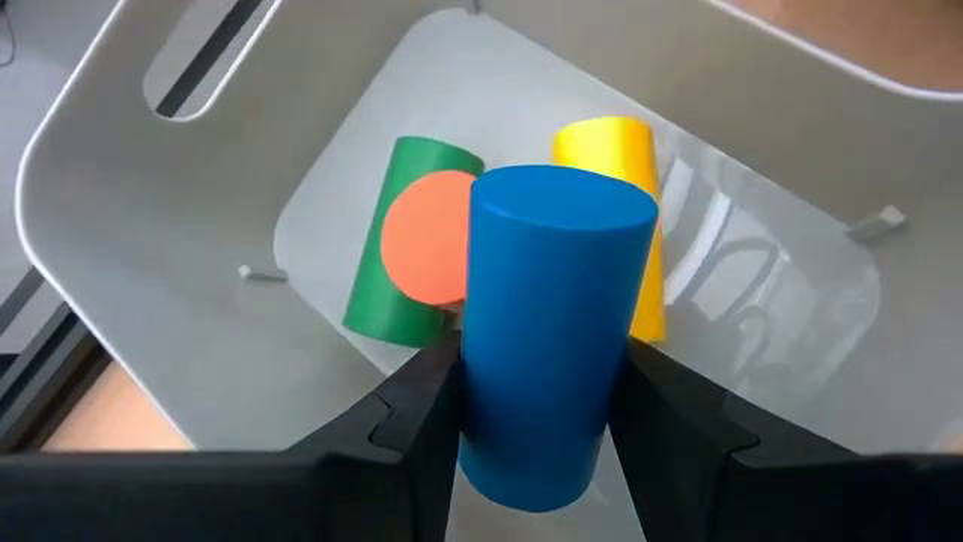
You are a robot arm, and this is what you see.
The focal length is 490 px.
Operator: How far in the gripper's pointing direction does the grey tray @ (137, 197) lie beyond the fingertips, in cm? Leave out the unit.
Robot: 4.6
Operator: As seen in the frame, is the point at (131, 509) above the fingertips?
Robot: No
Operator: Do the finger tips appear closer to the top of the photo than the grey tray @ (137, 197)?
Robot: No
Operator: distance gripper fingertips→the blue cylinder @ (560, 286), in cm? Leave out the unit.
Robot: 3.9
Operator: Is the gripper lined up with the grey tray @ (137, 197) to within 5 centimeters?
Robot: No
